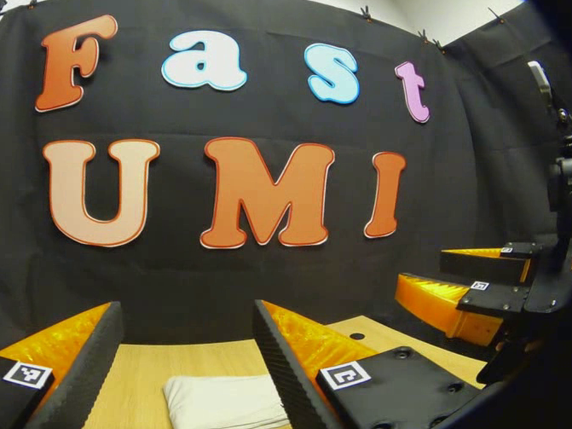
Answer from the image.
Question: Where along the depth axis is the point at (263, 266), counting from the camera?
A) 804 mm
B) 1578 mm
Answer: A

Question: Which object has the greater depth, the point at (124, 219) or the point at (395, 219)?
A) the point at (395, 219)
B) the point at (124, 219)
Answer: A

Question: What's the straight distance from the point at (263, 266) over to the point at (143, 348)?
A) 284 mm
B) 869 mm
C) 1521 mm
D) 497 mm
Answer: D

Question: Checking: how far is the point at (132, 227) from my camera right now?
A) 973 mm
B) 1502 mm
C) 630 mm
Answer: C

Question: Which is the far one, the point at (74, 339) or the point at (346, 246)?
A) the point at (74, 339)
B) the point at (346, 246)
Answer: B

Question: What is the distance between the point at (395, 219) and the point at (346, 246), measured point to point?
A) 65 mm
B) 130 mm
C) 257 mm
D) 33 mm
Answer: C

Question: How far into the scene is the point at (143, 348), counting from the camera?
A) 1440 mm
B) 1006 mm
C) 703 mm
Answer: C

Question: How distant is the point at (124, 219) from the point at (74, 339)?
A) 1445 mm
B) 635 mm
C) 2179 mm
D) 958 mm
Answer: B

